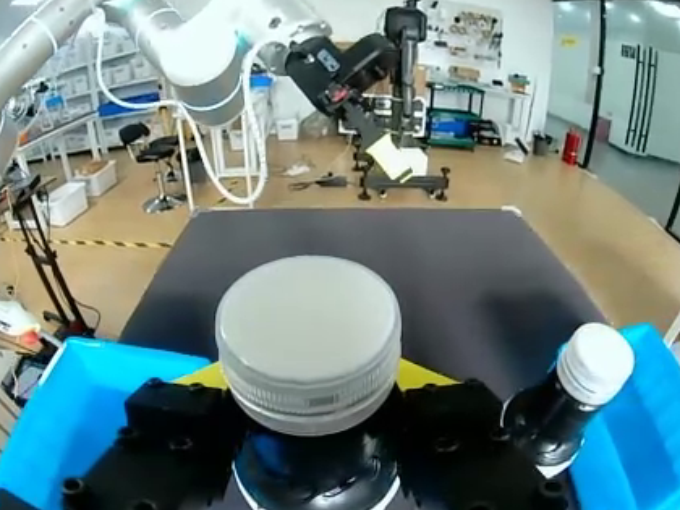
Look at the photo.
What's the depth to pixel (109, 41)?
113.0 in.
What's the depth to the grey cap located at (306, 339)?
2.8 in.
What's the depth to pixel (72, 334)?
44.4 in.
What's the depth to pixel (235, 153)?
116.4 in.
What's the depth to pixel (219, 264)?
19.7 in.
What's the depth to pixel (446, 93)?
143.9 in.
